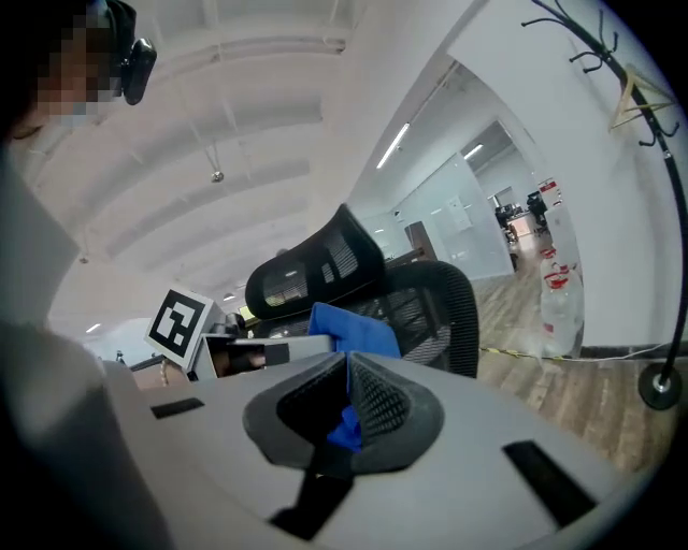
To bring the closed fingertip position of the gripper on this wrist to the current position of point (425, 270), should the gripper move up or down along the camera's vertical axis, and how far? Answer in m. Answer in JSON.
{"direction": "up", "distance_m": 0.059}

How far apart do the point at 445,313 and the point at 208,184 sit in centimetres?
395.8

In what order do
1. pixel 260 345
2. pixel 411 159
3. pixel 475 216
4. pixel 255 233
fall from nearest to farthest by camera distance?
pixel 260 345, pixel 475 216, pixel 411 159, pixel 255 233

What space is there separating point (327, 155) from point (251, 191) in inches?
76.31

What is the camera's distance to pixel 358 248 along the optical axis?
22.4 cm

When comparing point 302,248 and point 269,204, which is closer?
point 302,248

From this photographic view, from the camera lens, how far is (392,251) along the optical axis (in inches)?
171.73

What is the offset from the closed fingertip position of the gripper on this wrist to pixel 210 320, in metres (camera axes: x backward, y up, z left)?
(-0.018, 0.009, 0.123)

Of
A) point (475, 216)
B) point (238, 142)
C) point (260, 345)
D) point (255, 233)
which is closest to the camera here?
point (260, 345)

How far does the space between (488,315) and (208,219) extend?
5.471m

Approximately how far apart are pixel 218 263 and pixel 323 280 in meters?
6.168

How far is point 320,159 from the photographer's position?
2701 mm

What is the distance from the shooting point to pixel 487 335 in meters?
1.247

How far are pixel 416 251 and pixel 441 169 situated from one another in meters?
2.445

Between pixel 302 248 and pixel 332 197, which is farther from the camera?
pixel 332 197

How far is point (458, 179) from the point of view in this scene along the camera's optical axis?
242.7cm

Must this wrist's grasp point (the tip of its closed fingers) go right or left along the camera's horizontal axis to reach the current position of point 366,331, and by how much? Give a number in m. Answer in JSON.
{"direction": "right", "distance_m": 0.026}

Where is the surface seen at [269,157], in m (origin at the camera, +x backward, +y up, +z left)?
(-2.529, 2.240, 1.494)

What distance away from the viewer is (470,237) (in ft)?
8.870

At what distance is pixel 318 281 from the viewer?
0.313 m

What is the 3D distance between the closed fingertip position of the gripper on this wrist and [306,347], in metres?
0.059

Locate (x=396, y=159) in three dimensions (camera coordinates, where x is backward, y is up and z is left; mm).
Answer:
(-2887, 2392, -1003)

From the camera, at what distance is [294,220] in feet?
15.969

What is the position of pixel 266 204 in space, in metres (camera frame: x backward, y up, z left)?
(-3.695, 1.784, 2.074)

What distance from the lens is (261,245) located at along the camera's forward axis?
5183 millimetres

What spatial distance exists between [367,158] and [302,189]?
2797 mm
